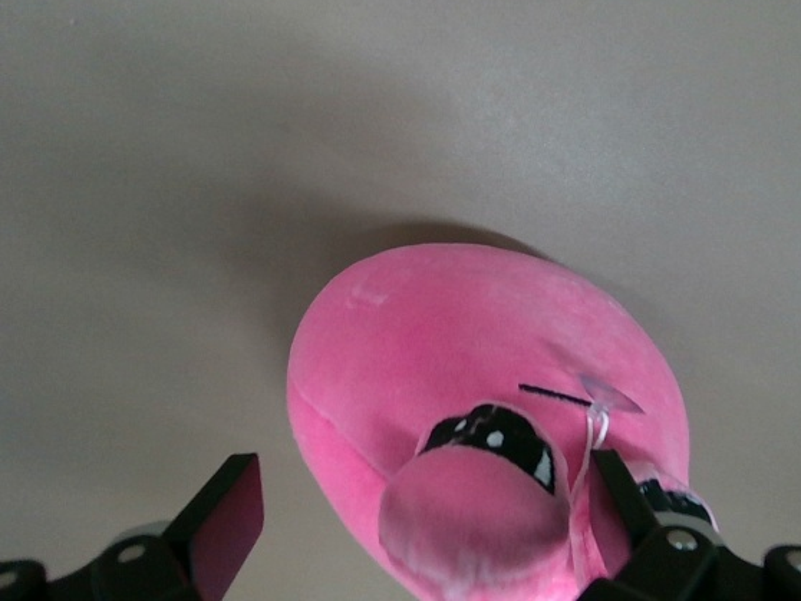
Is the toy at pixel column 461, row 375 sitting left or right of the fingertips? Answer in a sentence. To grasp the toy at pixel column 461, row 375, the jaws have to slide right.
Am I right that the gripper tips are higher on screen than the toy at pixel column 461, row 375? No.
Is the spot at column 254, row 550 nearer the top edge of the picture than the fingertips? No.
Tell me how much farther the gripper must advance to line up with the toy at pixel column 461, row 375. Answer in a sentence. The forward distance from the fingertips along the approach axis to the toy at pixel column 461, row 375 is 2.3 centimeters.
